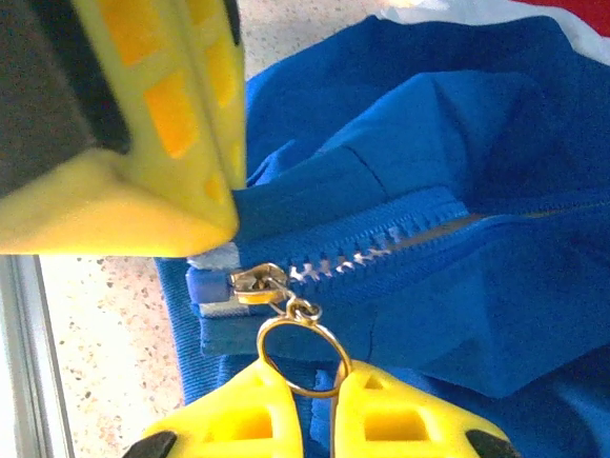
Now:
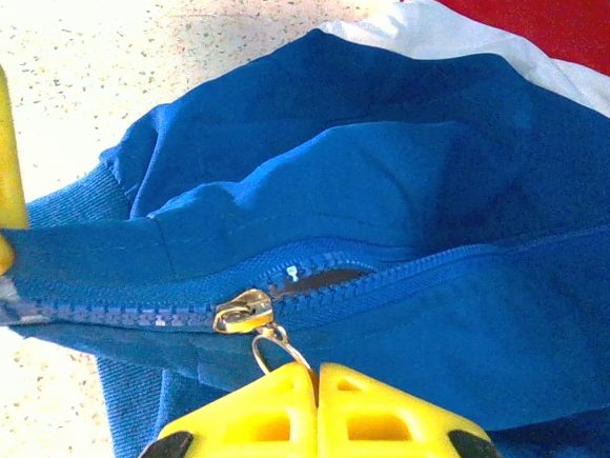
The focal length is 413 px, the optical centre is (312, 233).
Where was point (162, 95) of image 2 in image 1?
hidden
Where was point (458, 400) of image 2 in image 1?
[515, 316]
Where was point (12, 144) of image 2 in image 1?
moved
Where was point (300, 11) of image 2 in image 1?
[346, 15]
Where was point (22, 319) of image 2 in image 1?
moved
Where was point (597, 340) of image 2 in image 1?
out of view
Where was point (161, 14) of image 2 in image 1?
hidden
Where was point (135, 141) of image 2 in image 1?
hidden
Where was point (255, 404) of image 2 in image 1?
on the gripper
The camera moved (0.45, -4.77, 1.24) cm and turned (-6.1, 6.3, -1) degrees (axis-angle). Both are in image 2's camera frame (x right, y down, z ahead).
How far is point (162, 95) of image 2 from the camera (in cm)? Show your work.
In image 1: hidden, so can't triangulate
Depth ≈ 26.2 cm
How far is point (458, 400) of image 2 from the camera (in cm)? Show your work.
In image 1: (515, 316)
Lens distortion: small
Without the rotation = (515, 316) rotated by (6.1, -6.3, 1) degrees = (458, 271)
Shift in y = 271 − 400 = -129 px
Pixels from centre = 271 − 233 = 38 px
Depth = (focal length × move down − pixels from centre × move ahead) / shift = (413 × (-4.77) − 38 × 1.24) / (-129) = (-1970.01 − 47.12) / (-129) = -2017.13 / (-129) = 15.6 cm
